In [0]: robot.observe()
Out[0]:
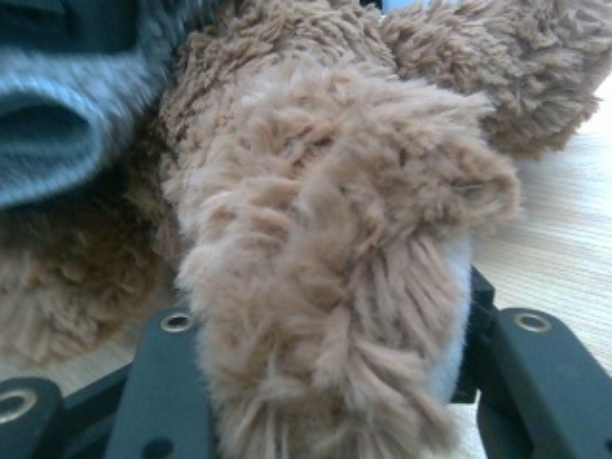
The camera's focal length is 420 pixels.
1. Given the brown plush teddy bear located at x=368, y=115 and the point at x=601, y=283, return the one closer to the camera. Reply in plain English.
The brown plush teddy bear located at x=368, y=115, by the look of it.
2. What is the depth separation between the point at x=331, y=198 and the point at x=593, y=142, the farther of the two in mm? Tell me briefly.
Looks like 148 millimetres.
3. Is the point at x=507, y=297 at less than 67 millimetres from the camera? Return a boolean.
False
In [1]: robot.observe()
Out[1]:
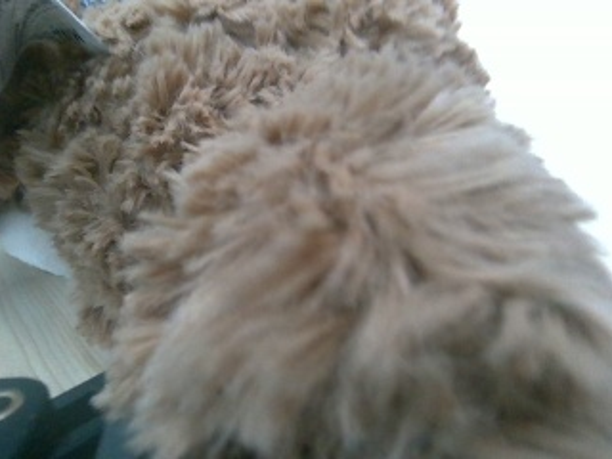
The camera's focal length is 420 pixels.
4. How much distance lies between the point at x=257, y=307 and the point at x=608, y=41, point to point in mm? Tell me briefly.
Approximately 326 millimetres.
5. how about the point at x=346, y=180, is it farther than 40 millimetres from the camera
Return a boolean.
True
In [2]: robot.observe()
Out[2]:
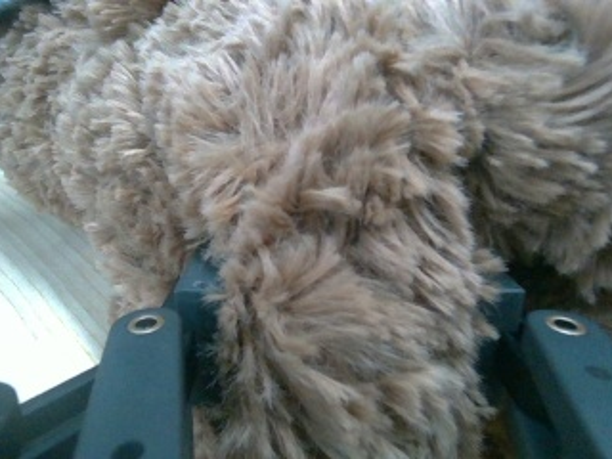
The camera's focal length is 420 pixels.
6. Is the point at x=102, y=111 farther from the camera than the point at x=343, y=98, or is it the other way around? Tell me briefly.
The point at x=102, y=111, I'd say.
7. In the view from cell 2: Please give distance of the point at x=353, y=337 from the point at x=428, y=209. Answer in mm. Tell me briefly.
Close to 26 millimetres.
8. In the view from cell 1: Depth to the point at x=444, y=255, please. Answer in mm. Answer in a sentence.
The depth is 64 millimetres.
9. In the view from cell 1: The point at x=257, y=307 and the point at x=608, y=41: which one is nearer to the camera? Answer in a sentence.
It looks like the point at x=257, y=307 is nearer.
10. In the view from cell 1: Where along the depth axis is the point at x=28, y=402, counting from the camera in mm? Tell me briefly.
Somewhere near 68 millimetres.
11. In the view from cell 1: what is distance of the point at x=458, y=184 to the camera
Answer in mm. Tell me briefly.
71 millimetres.
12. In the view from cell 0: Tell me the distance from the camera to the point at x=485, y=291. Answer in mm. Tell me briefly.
Estimated at 80 millimetres.
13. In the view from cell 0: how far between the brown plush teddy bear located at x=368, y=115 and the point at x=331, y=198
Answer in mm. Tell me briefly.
About 17 millimetres apart.
